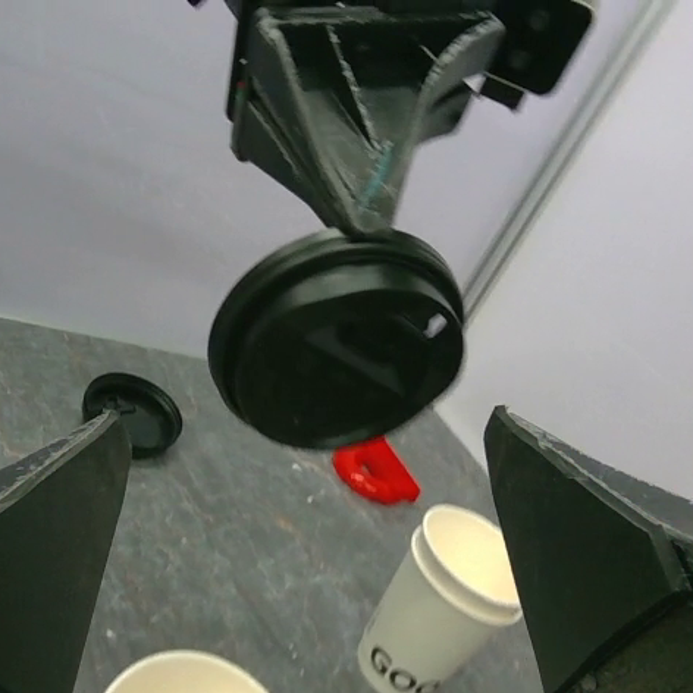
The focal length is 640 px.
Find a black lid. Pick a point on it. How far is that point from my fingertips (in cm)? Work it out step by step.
Where the fingertips would meet: at (305, 426), depth ≈ 15.0 cm
Black lid: at (122, 392), depth ≈ 59.4 cm
Ahead = object depth − fingertip depth = 59.4 − 15.0 = 44.4 cm
Right of the fingertips ≈ -17.6 cm
Down from the fingertips ≈ 1.9 cm
Distance = √(ahead² + right² + down²) = √(44.4² + (-17.6)² + 1.9²) = 47.8 cm
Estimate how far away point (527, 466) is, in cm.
12.1
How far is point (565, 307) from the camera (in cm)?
84.3
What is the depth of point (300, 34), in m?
0.211
